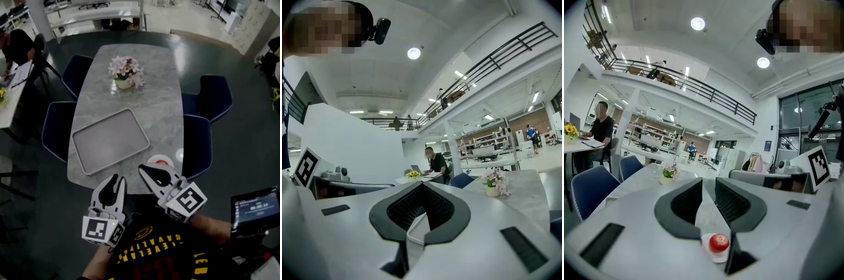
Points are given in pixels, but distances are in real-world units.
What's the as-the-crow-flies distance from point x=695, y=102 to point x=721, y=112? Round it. 80 centimetres
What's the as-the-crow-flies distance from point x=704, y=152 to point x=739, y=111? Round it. 288 centimetres
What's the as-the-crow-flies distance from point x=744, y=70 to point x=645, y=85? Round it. 320 centimetres
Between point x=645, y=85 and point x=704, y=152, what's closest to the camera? Point x=645, y=85
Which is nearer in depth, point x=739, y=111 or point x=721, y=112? Point x=721, y=112
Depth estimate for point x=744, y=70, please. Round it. 220 centimetres
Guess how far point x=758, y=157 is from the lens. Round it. 229 centimetres
